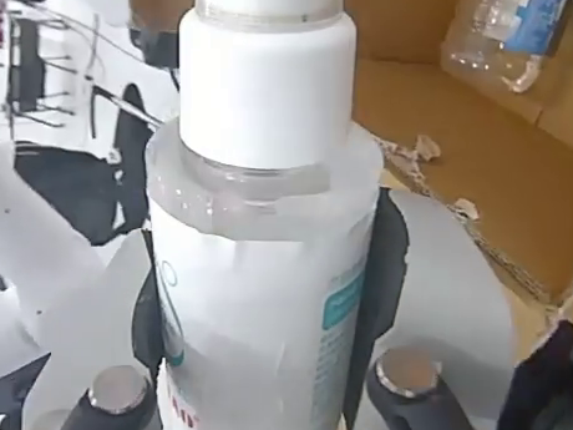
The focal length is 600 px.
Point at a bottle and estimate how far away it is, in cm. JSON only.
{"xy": [259, 178], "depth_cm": 9.4}
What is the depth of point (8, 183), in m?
0.526
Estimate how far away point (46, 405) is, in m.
0.088
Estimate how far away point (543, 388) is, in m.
0.802
